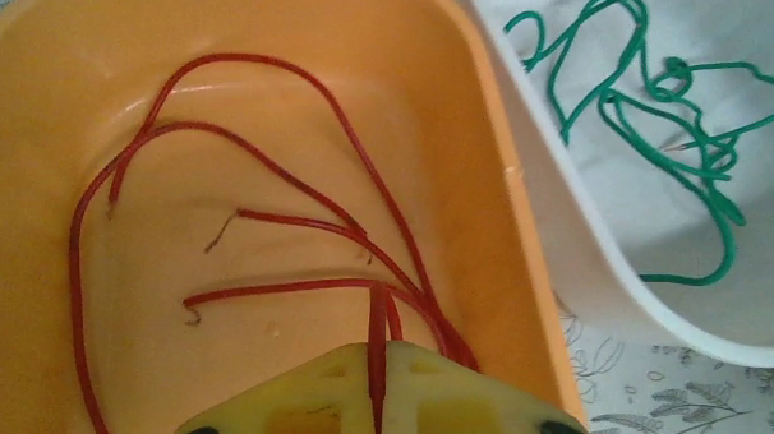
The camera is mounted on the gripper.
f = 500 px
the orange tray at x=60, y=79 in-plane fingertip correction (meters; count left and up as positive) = 0.112, 0.030
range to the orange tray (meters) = 0.176
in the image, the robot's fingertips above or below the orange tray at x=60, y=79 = below
